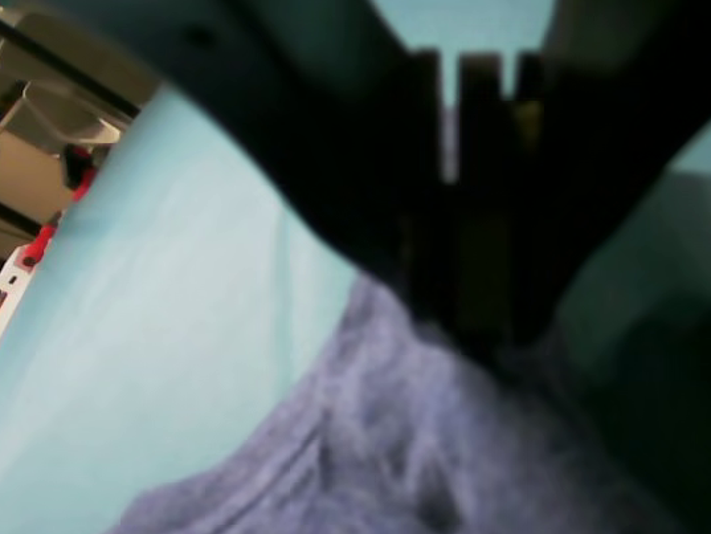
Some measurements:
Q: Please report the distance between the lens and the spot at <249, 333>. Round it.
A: Maybe 27 cm.
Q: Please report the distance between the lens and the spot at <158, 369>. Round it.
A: Maybe 33 cm.
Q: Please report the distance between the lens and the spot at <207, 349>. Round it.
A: Maybe 30 cm.
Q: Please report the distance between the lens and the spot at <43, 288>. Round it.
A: Maybe 76 cm.
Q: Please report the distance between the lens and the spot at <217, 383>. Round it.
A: Maybe 27 cm.
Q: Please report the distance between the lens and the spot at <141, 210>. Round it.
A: Maybe 60 cm.
